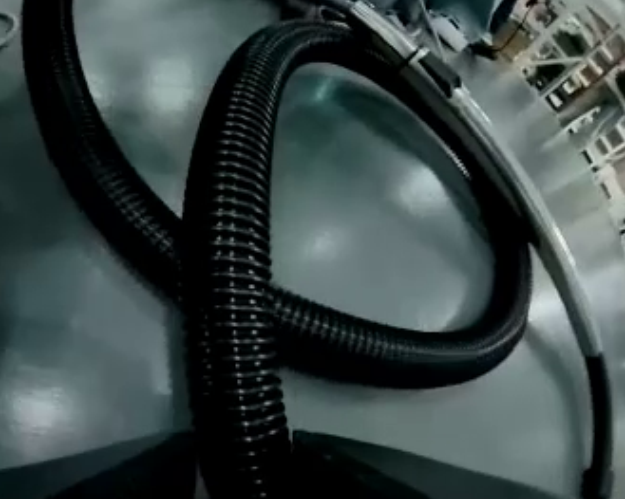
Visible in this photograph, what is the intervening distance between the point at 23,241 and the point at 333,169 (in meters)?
0.241

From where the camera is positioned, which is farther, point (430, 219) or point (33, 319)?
point (430, 219)

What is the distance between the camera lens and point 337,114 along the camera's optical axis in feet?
0.986

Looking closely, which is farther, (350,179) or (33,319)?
(350,179)

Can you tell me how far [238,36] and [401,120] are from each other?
0.218 meters

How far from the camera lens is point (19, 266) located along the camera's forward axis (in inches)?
4.45

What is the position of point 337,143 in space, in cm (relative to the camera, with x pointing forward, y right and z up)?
(27.7, 2.5, 10.1)

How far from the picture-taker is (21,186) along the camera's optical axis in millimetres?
131

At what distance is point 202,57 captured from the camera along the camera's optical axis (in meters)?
0.258

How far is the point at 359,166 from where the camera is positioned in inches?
10.88

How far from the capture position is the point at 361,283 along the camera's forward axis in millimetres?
217

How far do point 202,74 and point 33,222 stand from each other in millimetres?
203

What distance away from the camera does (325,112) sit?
294 mm

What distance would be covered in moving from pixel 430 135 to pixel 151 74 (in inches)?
13.01

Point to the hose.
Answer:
(230, 296)

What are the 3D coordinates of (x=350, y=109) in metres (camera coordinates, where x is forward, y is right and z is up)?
(0.317, 0.046, 0.155)

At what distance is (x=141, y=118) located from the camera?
0.642ft
